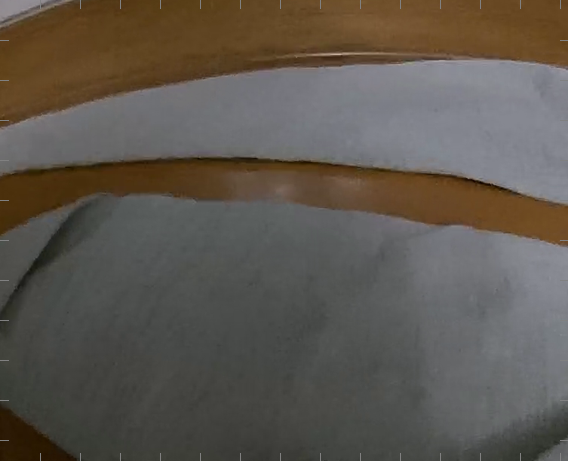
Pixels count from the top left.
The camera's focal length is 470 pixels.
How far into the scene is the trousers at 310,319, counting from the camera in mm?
The camera is 162 millimeters from the trousers at 310,319.
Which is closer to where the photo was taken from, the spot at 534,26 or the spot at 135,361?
I'd say the spot at 135,361.
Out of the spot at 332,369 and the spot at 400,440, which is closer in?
That would be the spot at 400,440.
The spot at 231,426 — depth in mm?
About 134 millimeters.
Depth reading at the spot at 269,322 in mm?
About 163 millimeters.
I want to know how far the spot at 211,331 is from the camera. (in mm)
Estimated at 163 millimeters.
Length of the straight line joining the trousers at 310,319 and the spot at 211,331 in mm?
Somewhere around 36 millimeters.
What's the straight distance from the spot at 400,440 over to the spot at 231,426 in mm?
Just about 53 millimeters.
